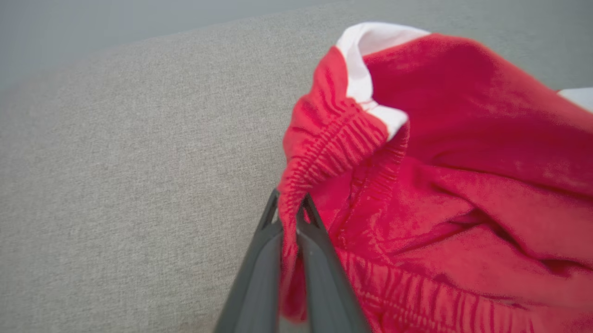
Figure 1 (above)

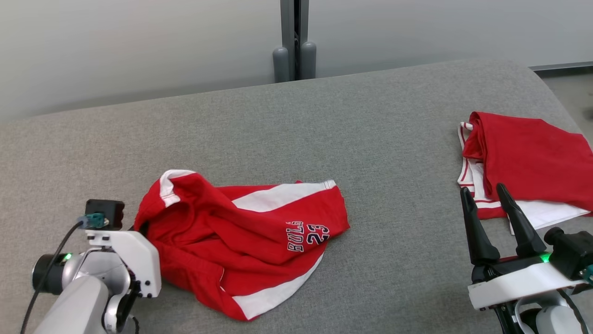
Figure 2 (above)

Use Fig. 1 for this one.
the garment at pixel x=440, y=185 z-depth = 137 mm
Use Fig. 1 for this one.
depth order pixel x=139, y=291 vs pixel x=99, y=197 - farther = Pixel x=99, y=197
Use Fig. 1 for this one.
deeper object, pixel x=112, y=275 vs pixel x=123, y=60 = Pixel x=123, y=60
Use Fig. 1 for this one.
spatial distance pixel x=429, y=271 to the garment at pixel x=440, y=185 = 52 mm
